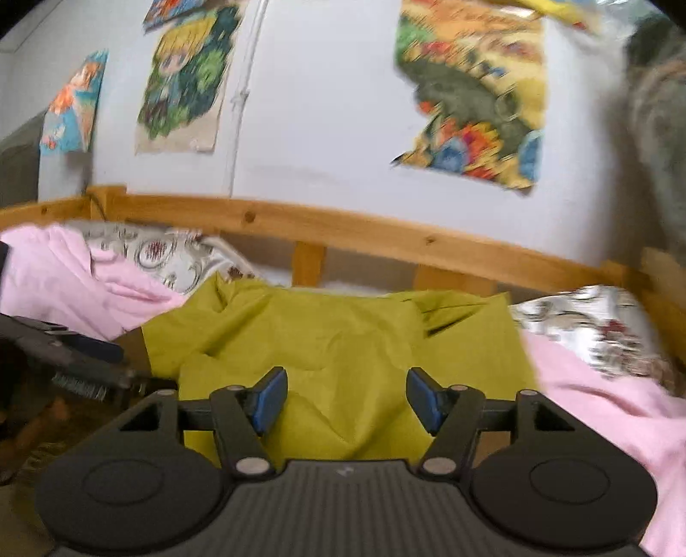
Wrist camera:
Where along the depth axis is pixel (x=207, y=130), counting from the camera? Give it in mm. Answer in JSON.
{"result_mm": 512}
How far apart, point to point, are the yellow-green cloth at (x=343, y=342) and pixel (x=188, y=285)? Give it in mm. Answer in JSON.
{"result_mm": 298}
which one closer to camera, pixel (x=505, y=312) or pixel (x=130, y=416)? Answer in JSON.
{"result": "pixel (x=130, y=416)"}
Pixel (x=188, y=285) closer than 300 mm to the lens? Answer in JSON.
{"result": false}
What's the distance to the yellow-green cloth at (x=343, y=342) from the camera position? Give it in mm. Answer in JSON.
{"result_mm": 279}
Does pixel (x=147, y=361) lie beyond 200 mm of the camera? Answer in JSON.
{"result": true}
What's the camera's distance to pixel (x=254, y=45)? Give it in mm. Answer in JSON.
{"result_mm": 440}
Distance of pixel (x=235, y=38) from the lens? Give it in mm. Answer in JSON.
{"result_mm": 439}
